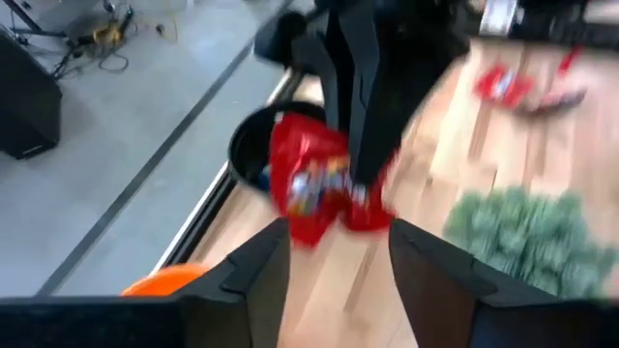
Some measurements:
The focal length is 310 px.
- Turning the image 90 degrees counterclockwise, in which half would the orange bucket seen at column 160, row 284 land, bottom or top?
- bottom
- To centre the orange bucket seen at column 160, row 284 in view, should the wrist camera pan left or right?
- left
